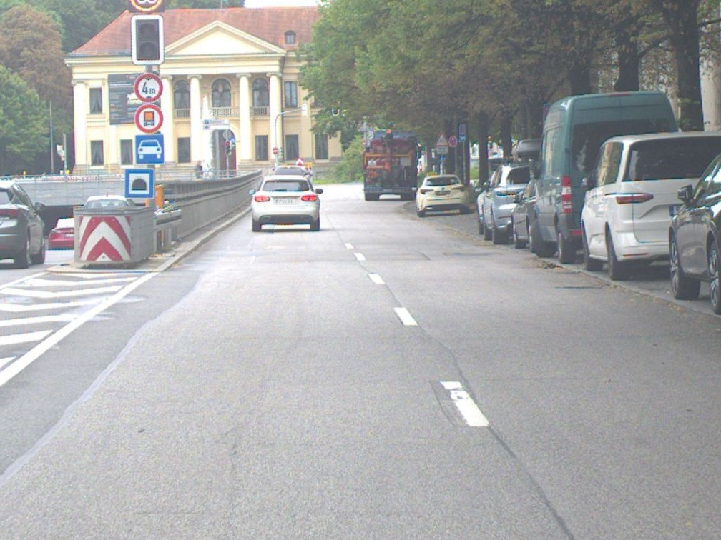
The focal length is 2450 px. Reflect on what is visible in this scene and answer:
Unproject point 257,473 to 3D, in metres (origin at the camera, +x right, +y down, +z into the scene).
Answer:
(-0.52, 1.01, 12.26)

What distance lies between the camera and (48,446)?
44.1 ft

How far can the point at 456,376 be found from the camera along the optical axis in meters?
18.3

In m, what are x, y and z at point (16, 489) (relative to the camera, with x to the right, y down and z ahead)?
(-1.65, 1.05, 11.77)

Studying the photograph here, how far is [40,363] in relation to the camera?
19114 millimetres

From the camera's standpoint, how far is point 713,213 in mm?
25773

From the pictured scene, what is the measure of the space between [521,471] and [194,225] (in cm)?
3531

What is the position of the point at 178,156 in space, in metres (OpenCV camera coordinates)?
(-3.62, -2.26, 48.63)

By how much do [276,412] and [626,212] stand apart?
1742 cm

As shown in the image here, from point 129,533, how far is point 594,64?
179ft

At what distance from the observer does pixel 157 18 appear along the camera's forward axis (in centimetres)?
4841

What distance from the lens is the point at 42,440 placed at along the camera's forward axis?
13.9 meters

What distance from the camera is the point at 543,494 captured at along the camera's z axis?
11.3m

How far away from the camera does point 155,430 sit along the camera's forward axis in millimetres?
14397

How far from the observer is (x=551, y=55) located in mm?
67358
